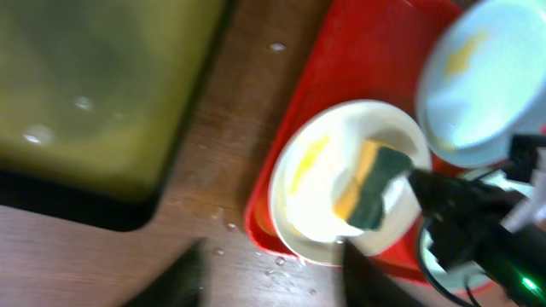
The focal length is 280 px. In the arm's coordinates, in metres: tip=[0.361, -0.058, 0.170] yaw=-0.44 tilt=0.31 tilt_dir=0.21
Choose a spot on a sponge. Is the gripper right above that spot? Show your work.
Sponge: at (384, 162)
Spot straight below the gripper: (225, 140)
Offset right in the picture: about 0.154 m
Offset up in the picture: about -0.022 m
Picture right, in the arm's axes = (cos(yaw), sin(yaw)) = (cos(-0.44), sin(-0.44)) = (0.905, -0.426)
Picture up, in the arm's axes = (-sin(yaw), cos(yaw)) = (0.426, 0.905)
Move = offset right * picture right + offset up * picture up = 0.154 * (0.905, -0.426) + (-0.022) * (0.426, 0.905) = (0.130, -0.086) m
New position = tip + move = (0.361, -0.058) + (0.130, -0.086) = (0.491, -0.144) m
Length of the move = sqrt(0.130^2 + (-0.086)^2) = 0.156 m
Lined up (within 0.02 m)? 0.156 >= 0.02, so no
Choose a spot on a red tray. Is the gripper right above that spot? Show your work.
Red tray: at (380, 34)
Spot straight below the gripper: (225, 140)
Offset right in the picture: about 0.152 m
Offset up in the picture: about 0.102 m
Picture right, in the arm's axes = (cos(yaw), sin(yaw)) = (cos(-0.44), sin(-0.44)) = (0.905, -0.426)
Picture up, in the arm's axes = (-sin(yaw), cos(yaw)) = (0.426, 0.905)
Move = offset right * picture right + offset up * picture up = 0.152 * (0.905, -0.426) + 0.102 * (0.426, 0.905) = (0.181, 0.028) m
New position = tip + move = (0.361, -0.058) + (0.181, 0.028) = (0.542, -0.030) m
Length of the move = sqrt(0.181^2 + 0.028^2) = 0.183 m
Lined up (within 0.02 m)? 0.183 >= 0.02, so no
